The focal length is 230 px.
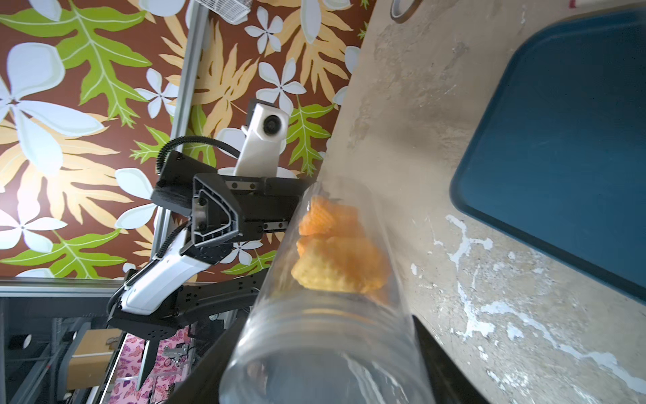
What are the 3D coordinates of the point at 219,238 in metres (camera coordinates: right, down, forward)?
(-0.087, 0.030, 0.194)

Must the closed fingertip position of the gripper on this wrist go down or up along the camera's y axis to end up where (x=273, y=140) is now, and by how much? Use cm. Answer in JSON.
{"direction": "up", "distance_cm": 11.3}

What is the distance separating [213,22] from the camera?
1.797ft

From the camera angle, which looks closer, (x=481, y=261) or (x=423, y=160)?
(x=481, y=261)

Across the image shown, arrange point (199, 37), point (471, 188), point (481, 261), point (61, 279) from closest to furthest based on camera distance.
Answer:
point (481, 261) < point (471, 188) < point (199, 37) < point (61, 279)

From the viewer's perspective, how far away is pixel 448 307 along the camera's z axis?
0.318 meters

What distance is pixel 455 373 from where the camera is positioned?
0.216 ft

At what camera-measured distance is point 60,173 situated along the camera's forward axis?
535mm

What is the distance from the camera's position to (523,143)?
10.70 inches

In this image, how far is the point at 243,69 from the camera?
60.7 cm

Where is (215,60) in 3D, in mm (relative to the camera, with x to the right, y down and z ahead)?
(-269, -333, 575)

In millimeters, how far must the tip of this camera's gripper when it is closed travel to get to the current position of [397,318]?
39

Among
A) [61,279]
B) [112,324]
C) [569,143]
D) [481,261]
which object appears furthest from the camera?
[61,279]

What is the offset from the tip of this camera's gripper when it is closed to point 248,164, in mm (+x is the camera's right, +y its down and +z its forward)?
(-86, -90, 168)

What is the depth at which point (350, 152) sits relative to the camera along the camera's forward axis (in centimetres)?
60.1

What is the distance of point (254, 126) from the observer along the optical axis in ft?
0.788

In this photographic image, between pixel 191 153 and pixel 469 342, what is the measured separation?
705 millimetres

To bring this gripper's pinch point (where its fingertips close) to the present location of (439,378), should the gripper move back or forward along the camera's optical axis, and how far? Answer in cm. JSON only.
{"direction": "back", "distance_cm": 3.0}

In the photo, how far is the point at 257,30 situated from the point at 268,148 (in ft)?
1.632

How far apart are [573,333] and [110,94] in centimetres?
85.8

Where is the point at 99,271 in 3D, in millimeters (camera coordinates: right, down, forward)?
(-628, 186, 639)

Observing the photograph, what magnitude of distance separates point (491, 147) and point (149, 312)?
60.7 cm

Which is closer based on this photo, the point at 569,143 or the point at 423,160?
the point at 569,143

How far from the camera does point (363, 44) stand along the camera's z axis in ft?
2.101

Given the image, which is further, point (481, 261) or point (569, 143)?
point (481, 261)

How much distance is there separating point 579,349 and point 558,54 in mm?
288

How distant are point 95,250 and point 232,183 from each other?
650 millimetres
